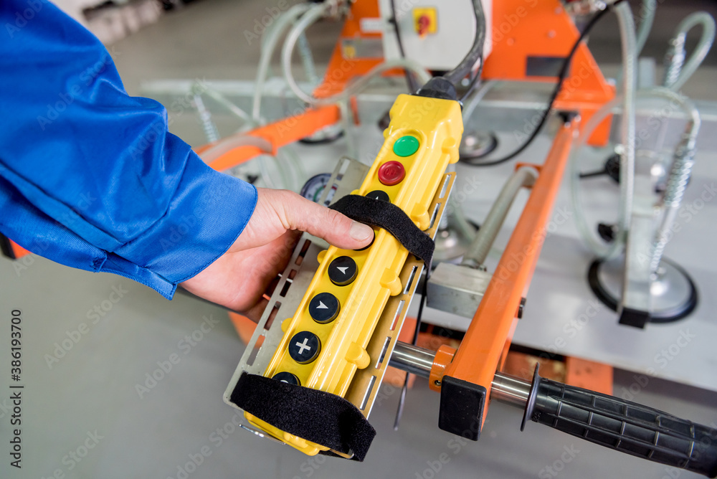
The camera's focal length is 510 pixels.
Report the depth value at the metal plate. (Unit: cm) Leave out the unit.
47.3
What depth would a depth sensor at the camera report for the black end cap @ (462, 407) (cm)? Leave out the unit.
38.8
What's the camera's distance to the orange metal tube @ (512, 277) (cm)? Leave out the unit.
52.6
Tell me the distance from the viewpoint to the yellow machine part. (Unit: cm) Leave out the unit.
44.8
Please compute the straight-line distance between the orange metal tube @ (512, 277) and the yellow machine part @ (379, 261). (Unit: cm) Leave out the unit.
16.2
What's the camera's distance to the metal rod @ (424, 366) (cm)? Leave out the unit.
43.1
